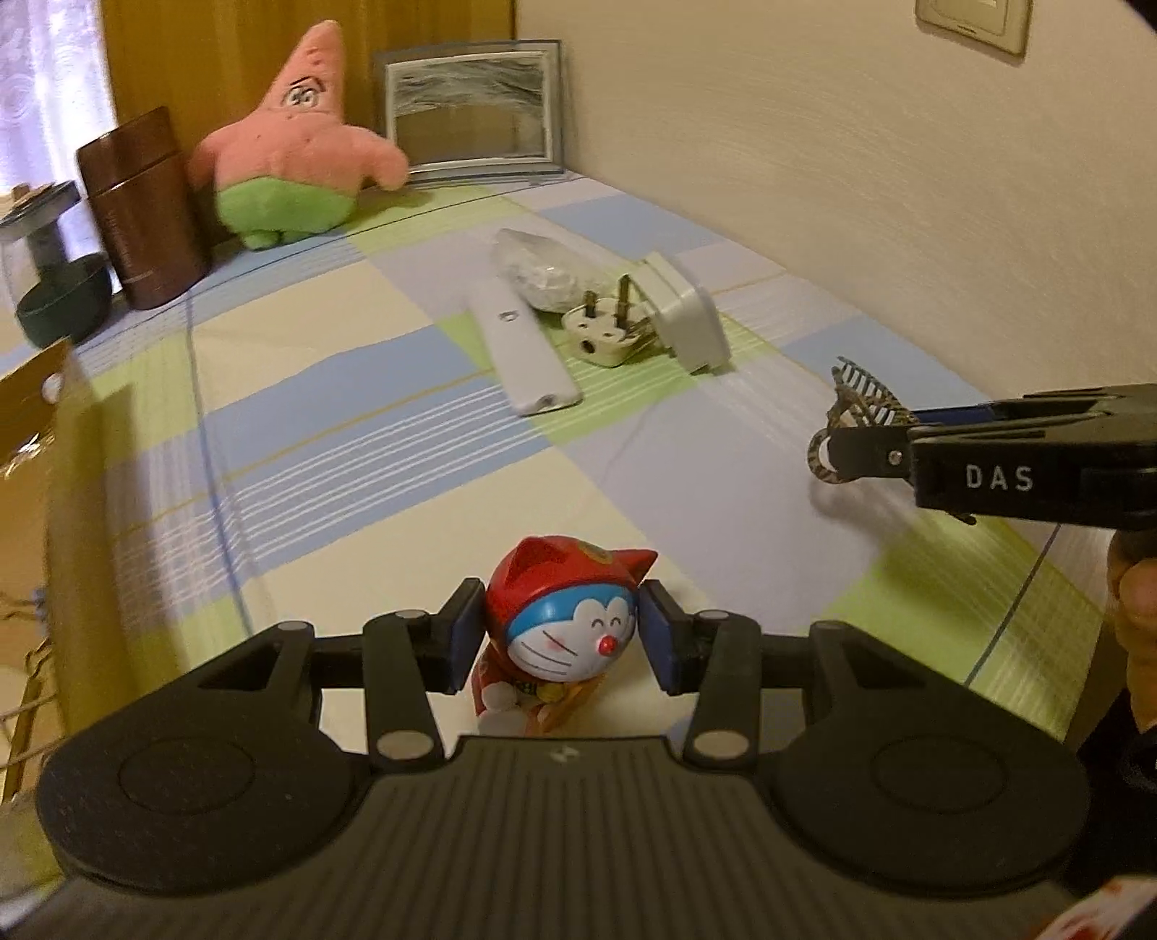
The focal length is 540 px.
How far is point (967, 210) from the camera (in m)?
0.267
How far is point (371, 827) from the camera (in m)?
0.045
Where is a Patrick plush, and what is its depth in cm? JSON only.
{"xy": [298, 152], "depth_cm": 39.9}
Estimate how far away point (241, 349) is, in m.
0.343
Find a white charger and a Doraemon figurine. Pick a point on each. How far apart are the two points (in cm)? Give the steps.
White charger: at (687, 309), depth ≈ 27.3 cm
Doraemon figurine: at (558, 638), depth ≈ 13.1 cm
Difference in the image plane ≈ 14.0 cm
Depth difference = 27.3 - 13.1 = 14.2 cm
Straight-line distance = sqrt(difference in the image plane^2 + depth difference^2) = sqrt(14.0^2 + 14.2^2) = 19.9 cm
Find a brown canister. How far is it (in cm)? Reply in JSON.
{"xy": [141, 210], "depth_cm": 34.7}
